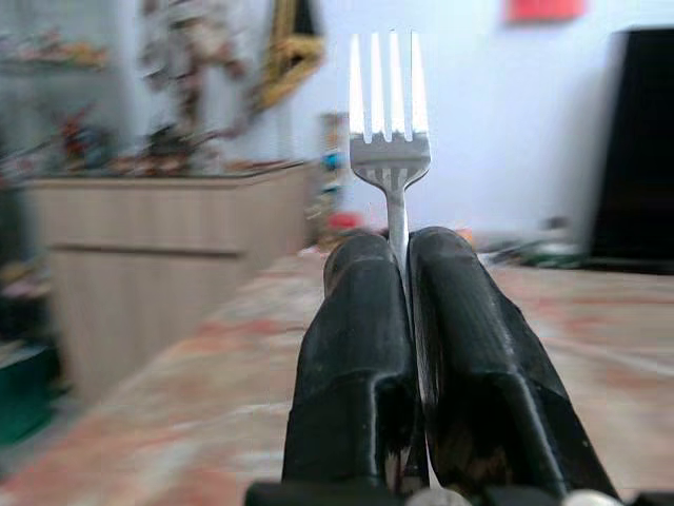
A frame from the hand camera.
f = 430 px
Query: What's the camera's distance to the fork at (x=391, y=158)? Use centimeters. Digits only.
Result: 11.4
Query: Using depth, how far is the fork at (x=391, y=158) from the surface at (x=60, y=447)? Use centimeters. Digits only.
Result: 39.5
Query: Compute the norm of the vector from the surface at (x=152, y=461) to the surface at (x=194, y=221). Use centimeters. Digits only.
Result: 66.4
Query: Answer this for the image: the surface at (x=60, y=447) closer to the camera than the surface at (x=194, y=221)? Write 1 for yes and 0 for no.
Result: 1
